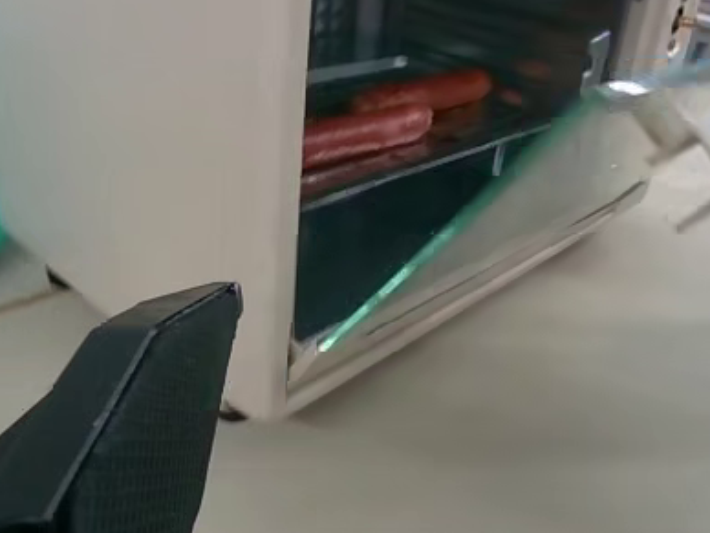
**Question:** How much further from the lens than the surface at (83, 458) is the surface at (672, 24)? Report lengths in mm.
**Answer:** About 293 millimeters further away.

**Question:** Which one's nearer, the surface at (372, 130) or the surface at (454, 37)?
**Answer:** Pretty sure it's the surface at (372, 130).

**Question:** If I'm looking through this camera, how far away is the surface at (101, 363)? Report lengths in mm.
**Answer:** Estimated at 74 millimeters.

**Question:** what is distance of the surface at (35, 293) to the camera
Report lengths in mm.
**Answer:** It's about 359 millimeters away.

